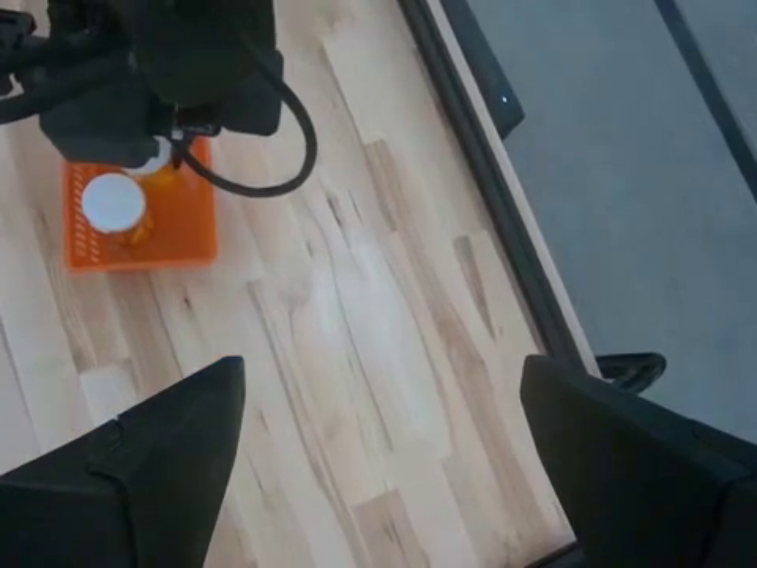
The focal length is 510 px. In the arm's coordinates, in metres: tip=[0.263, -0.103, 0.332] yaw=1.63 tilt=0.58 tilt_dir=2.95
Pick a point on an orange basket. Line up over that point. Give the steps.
Orange basket: pixel (182, 245)
Going straight down, the gripper lands at: (285, 385)
Offset right in the picture ~ -0.094 m
Offset up in the picture ~ 0.121 m
Picture right, in the arm's axes = (cos(yaw), sin(yaw)) = (cos(1.63), sin(1.63)) = (-0.059, 0.998)
Picture up, in the arm's axes = (-sin(yaw), cos(yaw)) = (-0.998, -0.059)
Move = offset right * picture right + offset up * picture up = -0.094 * (-0.059, 0.998) + 0.121 * (-0.998, -0.059) = (-0.115, -0.101) m
New position = tip + move = (0.263, -0.103) + (-0.115, -0.101) = (0.148, -0.204) m
Length of the move = sqrt((-0.115)**2 + (-0.101)**2) = 0.153 m
Lined up already (within 0.02 m)? 0.153 >= 0.02, so no
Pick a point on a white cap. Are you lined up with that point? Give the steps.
White cap: pixel (111, 194)
Going straight down, the gripper lands at: (285, 385)
Offset right in the picture ~ -0.139 m
Offset up in the picture ~ 0.140 m
Picture right, in the arm's axes = (cos(yaw), sin(yaw)) = (cos(1.63), sin(1.63)) = (-0.059, 0.998)
Picture up, in the arm's axes = (-sin(yaw), cos(yaw)) = (-0.998, -0.059)
Move = offset right * picture right + offset up * picture up = -0.139 * (-0.059, 0.998) + 0.140 * (-0.998, -0.059) = (-0.132, -0.147) m
New position = tip + move = (0.263, -0.103) + (-0.132, -0.147) = (0.131, -0.250) m
Length of the move = sqrt((-0.132)**2 + (-0.147)**2) = 0.198 m
Lined up (within 0.02 m)? 0.198 >= 0.02, so no
